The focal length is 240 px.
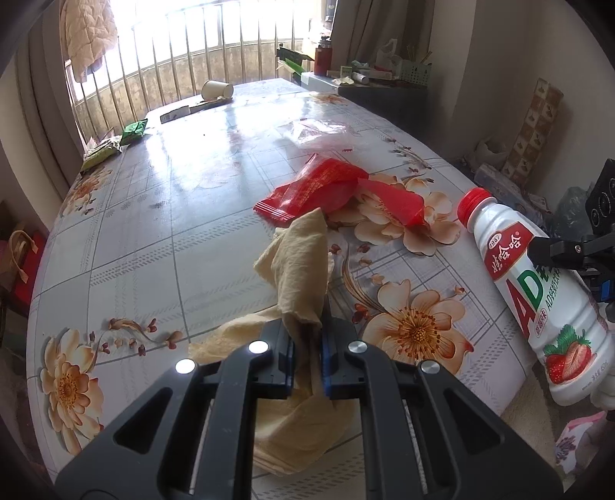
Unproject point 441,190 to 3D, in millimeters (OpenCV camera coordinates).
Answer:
(149, -61, 231)

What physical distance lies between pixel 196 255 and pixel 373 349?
15.1 cm

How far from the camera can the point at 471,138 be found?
3.656 ft

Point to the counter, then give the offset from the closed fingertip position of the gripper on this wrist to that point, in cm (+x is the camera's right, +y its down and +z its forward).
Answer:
[154,215], offset (-15.6, -6.4, 7.0)

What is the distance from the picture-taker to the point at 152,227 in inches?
7.52

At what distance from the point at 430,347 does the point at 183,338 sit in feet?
0.53

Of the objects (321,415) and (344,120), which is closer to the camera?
(321,415)

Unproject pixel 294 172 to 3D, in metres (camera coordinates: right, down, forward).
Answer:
(-0.016, -0.077, 0.244)

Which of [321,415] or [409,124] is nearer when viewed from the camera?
[321,415]

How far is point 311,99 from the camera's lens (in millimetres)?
426

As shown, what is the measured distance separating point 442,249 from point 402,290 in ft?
0.20

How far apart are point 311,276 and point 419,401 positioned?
6.0 cm

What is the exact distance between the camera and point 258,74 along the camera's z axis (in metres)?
1.68

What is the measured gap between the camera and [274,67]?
166.7cm

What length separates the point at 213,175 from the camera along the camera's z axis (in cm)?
24.0

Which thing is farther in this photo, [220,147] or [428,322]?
[220,147]

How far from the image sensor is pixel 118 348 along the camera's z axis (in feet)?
0.38

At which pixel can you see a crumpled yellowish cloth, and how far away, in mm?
(300,265), 90 mm

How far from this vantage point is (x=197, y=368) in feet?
0.21
